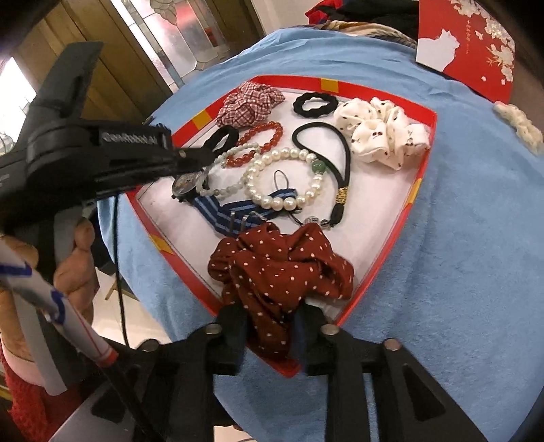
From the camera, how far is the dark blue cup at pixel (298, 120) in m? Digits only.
not visible
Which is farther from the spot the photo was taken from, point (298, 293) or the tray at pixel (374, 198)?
tray at pixel (374, 198)
